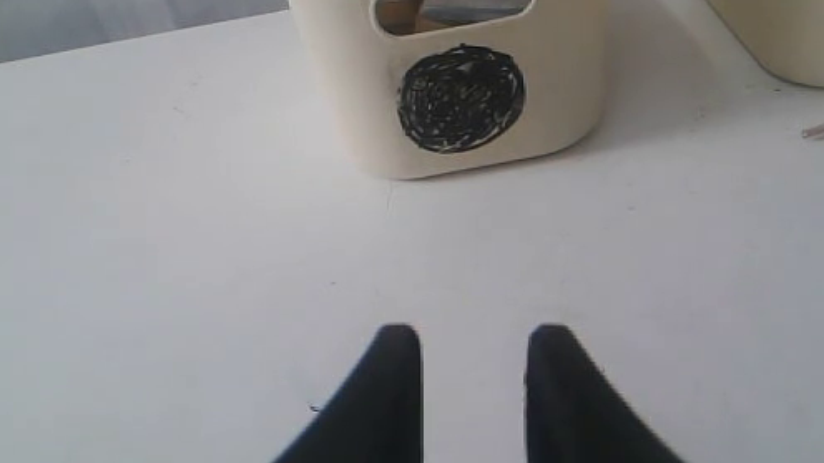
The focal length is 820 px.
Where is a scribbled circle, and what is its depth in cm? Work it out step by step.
Location: (462, 93)
Edge pixels: (401, 119), (522, 78)
Size in the image = √((522 - 401)² + (119 - 78)²) = 128 px
Real size ≈ 6.8 cm
Depth = focal length × real size / size in the image = 820 × 6.8 / 128 = 43.6 cm
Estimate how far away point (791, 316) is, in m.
0.35
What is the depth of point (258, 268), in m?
0.43
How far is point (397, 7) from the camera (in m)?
0.48
